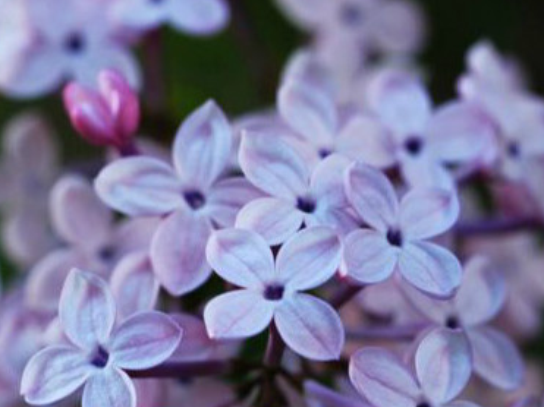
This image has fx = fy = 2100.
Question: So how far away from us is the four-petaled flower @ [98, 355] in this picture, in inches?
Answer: 7.2 inches

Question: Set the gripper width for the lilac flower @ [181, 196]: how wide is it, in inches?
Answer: 0.7 inches

